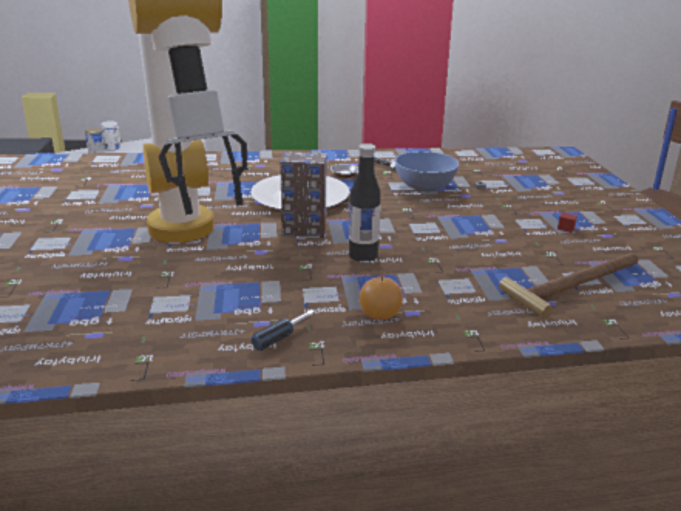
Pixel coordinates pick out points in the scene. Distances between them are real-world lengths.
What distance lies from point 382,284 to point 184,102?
0.42 metres

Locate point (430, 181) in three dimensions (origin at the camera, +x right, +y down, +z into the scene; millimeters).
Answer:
(222, -186, 1530)

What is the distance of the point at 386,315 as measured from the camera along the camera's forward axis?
41.17 inches

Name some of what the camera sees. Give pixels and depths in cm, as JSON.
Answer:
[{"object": "bottle", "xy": [365, 209], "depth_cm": 120.0}, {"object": "hammer", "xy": [561, 284], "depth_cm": 113.7}, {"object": "bowl", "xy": [426, 164], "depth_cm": 166.4}, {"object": "screwdriver", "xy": [277, 331], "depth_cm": 100.5}]

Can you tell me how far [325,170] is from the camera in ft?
4.25

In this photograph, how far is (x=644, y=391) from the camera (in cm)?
214.7

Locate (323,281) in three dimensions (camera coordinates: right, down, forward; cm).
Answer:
(-3.0, 4.6, 118.5)

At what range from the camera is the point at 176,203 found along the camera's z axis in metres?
1.30

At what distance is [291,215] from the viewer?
132.9 cm

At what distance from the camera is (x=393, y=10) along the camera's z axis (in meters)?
2.69

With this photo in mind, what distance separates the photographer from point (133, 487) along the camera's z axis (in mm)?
1830

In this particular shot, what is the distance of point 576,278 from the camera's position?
1.16 metres

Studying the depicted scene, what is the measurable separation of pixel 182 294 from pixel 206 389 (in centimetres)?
26.0

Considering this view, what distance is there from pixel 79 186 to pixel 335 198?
24.58 inches

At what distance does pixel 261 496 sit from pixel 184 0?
1.38 metres
